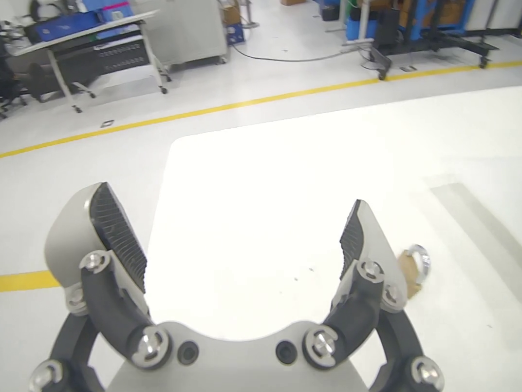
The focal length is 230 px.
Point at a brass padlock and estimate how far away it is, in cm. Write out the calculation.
Position in the image: (414, 276)
Edge pixels: (410, 246), (421, 286)
Size in pixels = √((421 - 410)² + (286 - 246)²) = 41 px
Actual size ≈ 4.0 cm
Distance from the camera = focal length · actual size / size in pixels = 230 · 4.0 / 41 = 22.4 cm
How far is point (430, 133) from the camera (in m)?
0.416
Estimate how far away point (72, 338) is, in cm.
7.2
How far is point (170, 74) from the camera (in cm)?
296.9
